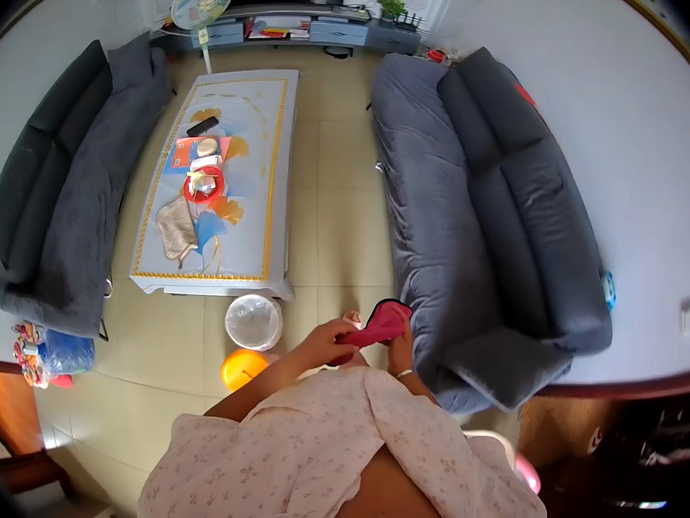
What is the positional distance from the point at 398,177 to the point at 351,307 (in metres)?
0.712

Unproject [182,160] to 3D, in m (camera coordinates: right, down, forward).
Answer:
(-0.748, -0.452, 0.999)

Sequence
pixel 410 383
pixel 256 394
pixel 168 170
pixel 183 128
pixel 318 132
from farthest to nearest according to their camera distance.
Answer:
pixel 318 132
pixel 183 128
pixel 168 170
pixel 410 383
pixel 256 394

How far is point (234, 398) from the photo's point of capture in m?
0.359

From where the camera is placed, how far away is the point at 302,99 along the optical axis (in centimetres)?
179.0

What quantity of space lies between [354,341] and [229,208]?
2.483 feet

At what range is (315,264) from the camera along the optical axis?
144.7 cm

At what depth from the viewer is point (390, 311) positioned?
0.579 m

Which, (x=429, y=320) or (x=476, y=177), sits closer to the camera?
(x=429, y=320)

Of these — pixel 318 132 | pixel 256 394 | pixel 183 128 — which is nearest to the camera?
pixel 256 394

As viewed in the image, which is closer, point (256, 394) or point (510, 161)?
point (256, 394)

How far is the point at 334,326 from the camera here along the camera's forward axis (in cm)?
47.7

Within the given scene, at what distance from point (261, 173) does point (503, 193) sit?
43.34 inches

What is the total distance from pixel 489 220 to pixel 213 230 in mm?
1199

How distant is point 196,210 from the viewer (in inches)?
37.22

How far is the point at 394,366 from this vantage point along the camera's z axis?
479 millimetres

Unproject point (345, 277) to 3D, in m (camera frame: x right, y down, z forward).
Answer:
(0.005, 0.099, 1.419)

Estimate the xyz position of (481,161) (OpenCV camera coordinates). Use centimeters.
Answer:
(71.4, -50.3, 119.2)

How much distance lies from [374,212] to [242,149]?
862mm

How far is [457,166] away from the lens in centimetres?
130.2

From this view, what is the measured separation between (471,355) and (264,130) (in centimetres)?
132.3

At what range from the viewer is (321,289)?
138.3 cm
